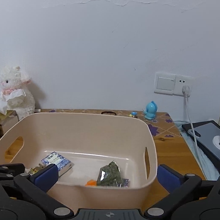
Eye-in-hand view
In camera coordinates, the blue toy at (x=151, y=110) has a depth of 0.599 m.
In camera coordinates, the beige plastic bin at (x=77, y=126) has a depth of 0.387 m.
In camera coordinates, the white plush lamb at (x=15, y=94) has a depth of 0.527 m.
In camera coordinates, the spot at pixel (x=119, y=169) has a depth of 0.368 m.
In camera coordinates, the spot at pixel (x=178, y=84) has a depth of 0.636 m.
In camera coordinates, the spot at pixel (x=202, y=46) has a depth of 0.561 m.
